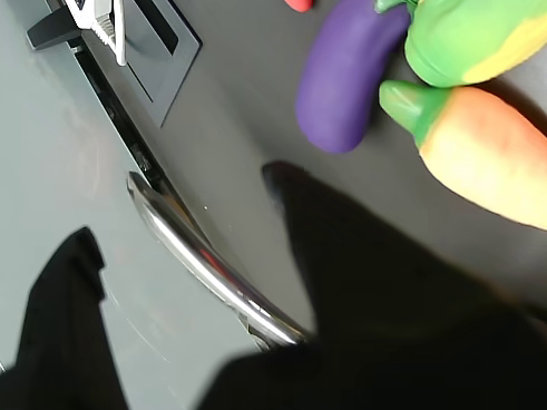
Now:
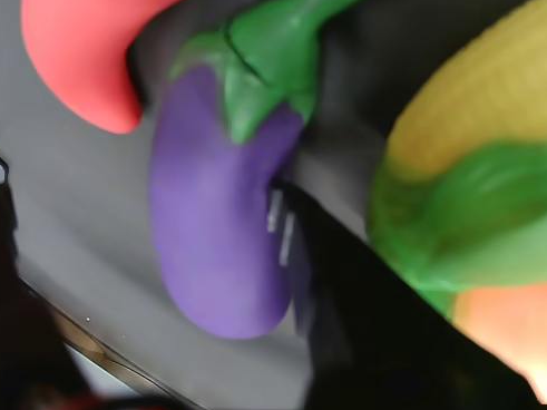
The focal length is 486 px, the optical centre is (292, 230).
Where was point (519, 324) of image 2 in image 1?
[481, 118]
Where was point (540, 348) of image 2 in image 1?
[495, 138]
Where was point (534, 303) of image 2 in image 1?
[492, 110]
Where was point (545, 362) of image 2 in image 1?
[498, 150]
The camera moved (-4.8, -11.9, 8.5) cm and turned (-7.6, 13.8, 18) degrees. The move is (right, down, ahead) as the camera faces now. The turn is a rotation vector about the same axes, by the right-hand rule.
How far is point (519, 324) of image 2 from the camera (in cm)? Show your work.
Same point in image 1: (481, 118)
Lens distortion: too large to triangulate
Estimated depth ≈ 11.7 cm
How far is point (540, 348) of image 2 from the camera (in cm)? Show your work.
Same point in image 1: (495, 138)
Lens distortion: too large to triangulate
Estimated depth ≈ 11.7 cm
